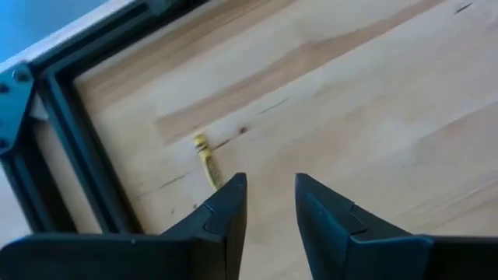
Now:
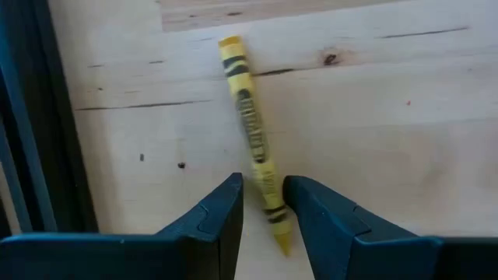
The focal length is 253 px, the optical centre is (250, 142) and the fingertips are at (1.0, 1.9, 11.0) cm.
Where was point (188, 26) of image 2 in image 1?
[176, 140]
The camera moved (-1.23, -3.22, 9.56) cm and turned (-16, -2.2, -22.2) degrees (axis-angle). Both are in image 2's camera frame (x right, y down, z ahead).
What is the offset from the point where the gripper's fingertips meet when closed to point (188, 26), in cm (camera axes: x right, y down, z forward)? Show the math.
In image 1: (176, 140)
Lens distortion: small
With the camera's turn undone = (176, 140) rotated by (16, 2.2, 22.2) degrees = (203, 42)
Disparity in y = 42 − 26 = 16 px
Pixels from centre = 42 − 142 = -100 px
Depth = (focal length × move down − pixels from centre × move ahead) / disparity = (253 × (-3.22) − (-100) × 9.56) / 16 = (-814.66 − (-956)) / 16 = 141.34 / 16 = 8.8 cm
Right of the camera = (x − centre x) × depth / focal length = (188 − 250) × 8.8 / 253 = -2.2 cm
Down from the camera = (y − centre y) × depth / focal length = (26 − 142) × 8.8 / 253 = -4.0 cm
From the fingertips = (right, down, depth) − fingertips = (-2.2, -4.0, 8.8) − (1.0, 1.9, 11.0) = (-3.2, -5.9, -2.2) cm
Is that point where the fingertips would close? no
